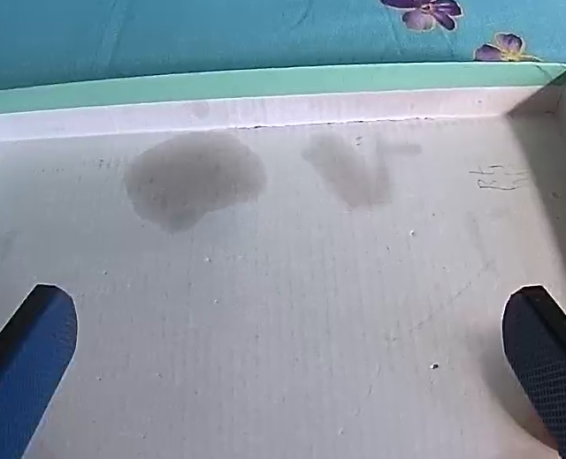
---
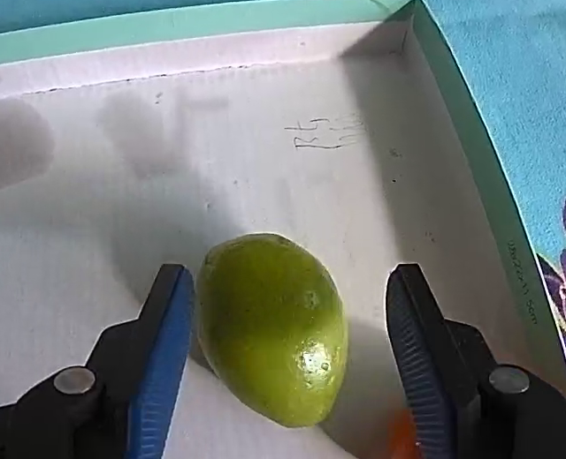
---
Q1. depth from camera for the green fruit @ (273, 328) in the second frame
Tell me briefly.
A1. Looks like 0.127 metres.

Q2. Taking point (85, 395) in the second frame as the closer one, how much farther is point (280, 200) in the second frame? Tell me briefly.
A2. Roughly 0.103 metres.

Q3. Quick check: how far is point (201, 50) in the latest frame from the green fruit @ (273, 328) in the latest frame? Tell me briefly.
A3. Roughly 0.117 metres.

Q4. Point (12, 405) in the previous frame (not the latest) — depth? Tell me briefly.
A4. It's roughly 0.083 metres from the lens.

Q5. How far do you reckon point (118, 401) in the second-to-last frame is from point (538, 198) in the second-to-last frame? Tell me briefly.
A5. Approximately 0.181 metres.

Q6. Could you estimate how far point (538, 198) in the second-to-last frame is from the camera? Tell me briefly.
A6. 0.210 metres, roughly.

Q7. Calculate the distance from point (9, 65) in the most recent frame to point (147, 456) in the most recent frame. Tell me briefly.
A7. The distance is about 0.169 metres.

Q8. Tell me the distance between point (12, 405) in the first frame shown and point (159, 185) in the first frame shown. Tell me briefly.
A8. Somewhere around 0.151 metres.

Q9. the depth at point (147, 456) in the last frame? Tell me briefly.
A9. Its depth is about 0.075 metres.

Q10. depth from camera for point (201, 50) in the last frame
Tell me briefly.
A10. 0.195 metres or so.

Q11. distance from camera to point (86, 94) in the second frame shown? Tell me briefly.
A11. 0.197 metres, roughly.

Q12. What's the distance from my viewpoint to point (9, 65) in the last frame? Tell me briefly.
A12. It's 0.185 metres away.

